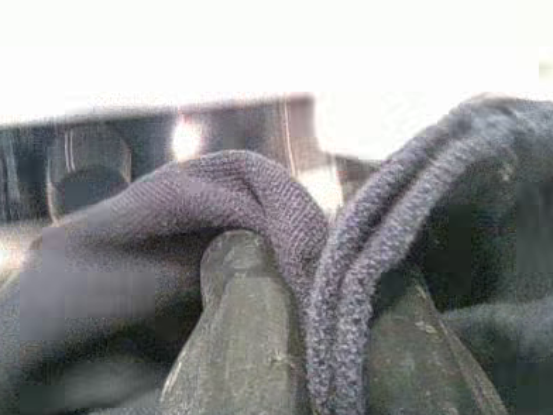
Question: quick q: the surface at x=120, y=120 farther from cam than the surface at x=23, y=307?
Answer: Yes.

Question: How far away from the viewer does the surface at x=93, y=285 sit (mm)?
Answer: In camera coordinates, the surface at x=93, y=285 has a depth of 110 mm.

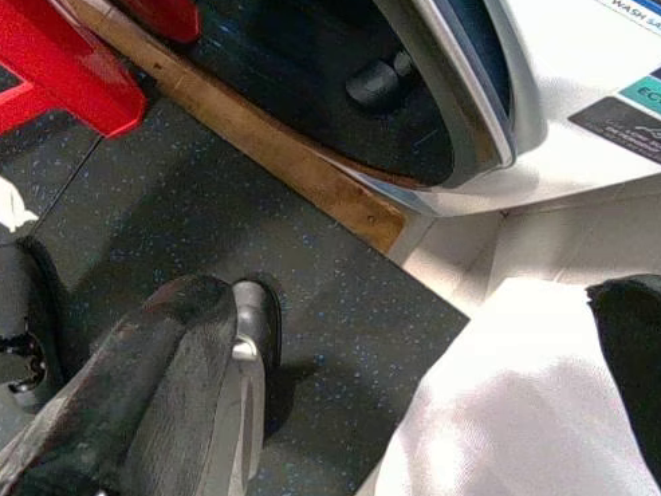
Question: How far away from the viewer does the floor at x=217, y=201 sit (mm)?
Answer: In camera coordinates, the floor at x=217, y=201 has a depth of 622 mm.

